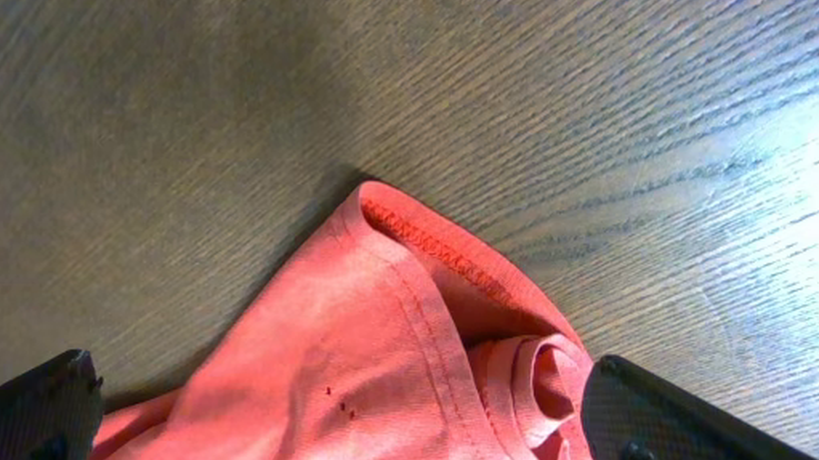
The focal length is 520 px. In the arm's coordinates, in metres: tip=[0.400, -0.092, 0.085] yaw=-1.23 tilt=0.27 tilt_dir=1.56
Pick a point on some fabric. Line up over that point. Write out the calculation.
Fabric: at (398, 367)
Going straight down, the gripper lands at: (408, 210)
Error right in the image ≈ 0.000 m
Error up in the image ≈ -0.053 m
Image right, in the arm's axes = (cos(yaw), sin(yaw)) = (cos(-1.23), sin(-1.23)) = (0.334, -0.942)
Image up, in the arm's axes = (-sin(yaw), cos(yaw)) = (0.942, 0.334)
Move = error right * image right + error up * image up = 0.000 * (0.334, -0.942) + (-0.053) * (0.942, 0.334) = (-0.050, -0.018) m
Target = tip + move = (0.400, -0.092) + (-0.050, -0.018) = (0.350, -0.110) m
Length of the move = sqrt((-0.050)^2 + (-0.018)^2) = 0.053 m
Lined up already (within 0.02 m)? 0.053 >= 0.02, so no
